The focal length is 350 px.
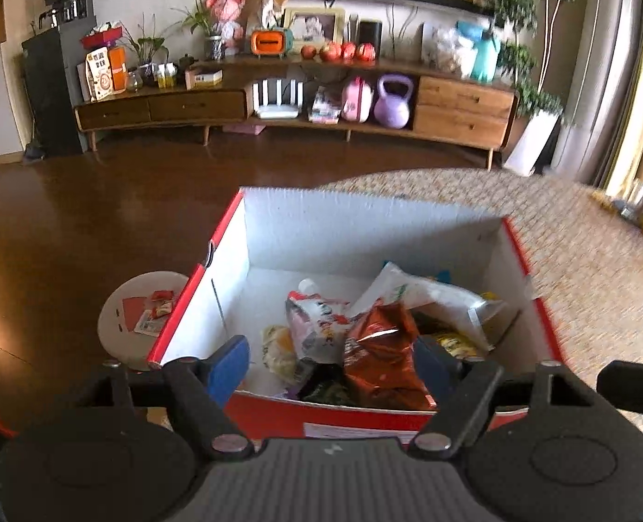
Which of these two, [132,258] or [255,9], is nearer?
[132,258]

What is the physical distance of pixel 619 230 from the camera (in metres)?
0.52

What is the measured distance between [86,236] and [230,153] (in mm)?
864

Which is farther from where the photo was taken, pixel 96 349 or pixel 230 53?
pixel 230 53

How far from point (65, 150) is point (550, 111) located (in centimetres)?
300.4

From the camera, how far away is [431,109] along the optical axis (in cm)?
153.2

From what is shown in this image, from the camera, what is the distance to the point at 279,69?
5.385 feet

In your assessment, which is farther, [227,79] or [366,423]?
[227,79]

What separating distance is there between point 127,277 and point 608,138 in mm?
2379

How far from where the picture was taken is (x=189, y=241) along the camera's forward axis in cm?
125.6

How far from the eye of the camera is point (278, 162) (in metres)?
1.68

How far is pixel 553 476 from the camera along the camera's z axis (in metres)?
0.04

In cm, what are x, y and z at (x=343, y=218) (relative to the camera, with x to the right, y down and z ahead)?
(2.2, -4.4, 35.8)

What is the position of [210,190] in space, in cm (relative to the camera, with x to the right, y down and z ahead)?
(-50.6, -32.1, 150.4)

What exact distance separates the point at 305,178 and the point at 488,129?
3.219 ft

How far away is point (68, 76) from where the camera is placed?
148.1cm

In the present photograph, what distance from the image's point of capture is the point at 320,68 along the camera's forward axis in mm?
1697

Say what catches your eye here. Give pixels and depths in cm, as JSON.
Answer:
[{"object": "shiny red-brown Oreo bag", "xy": [382, 348], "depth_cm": 22.6}, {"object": "long wooden sideboard", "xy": [289, 103], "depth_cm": 175.9}, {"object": "white round stool", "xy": [136, 316], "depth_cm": 72.7}, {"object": "white pouch", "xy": [433, 297], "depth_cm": 27.0}]
